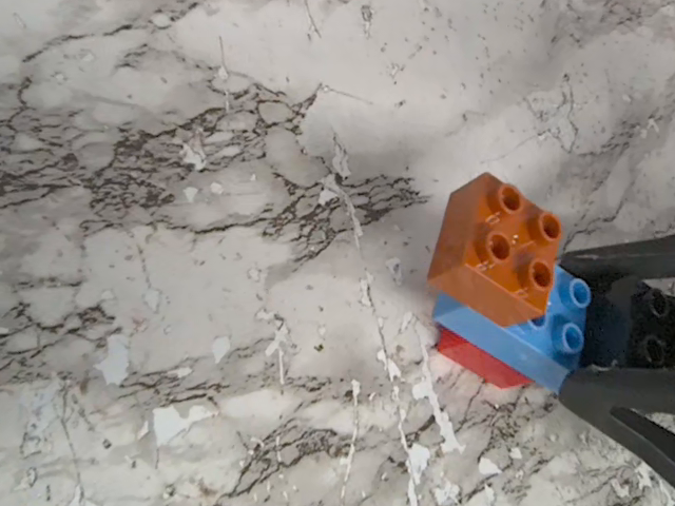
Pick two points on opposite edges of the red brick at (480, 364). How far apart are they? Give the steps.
Real span ≈ 3.5 cm
Edges: (439, 339), (518, 387)
Span in pixels = √((518 − 439)² + (387 − 339)²) = 92 px
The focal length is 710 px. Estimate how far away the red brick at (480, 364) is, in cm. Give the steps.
Distance from the camera = focal length × real span / span in pixels = 710 × 3.5 / 92 = 27.0 cm
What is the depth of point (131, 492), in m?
0.198
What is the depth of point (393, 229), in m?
0.266
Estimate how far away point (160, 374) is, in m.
0.211
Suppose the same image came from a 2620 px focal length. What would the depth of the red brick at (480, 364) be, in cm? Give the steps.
Distance from the camera = focal length × real span / span in pixels = 2620 × 3.5 / 92 = 99.7 cm
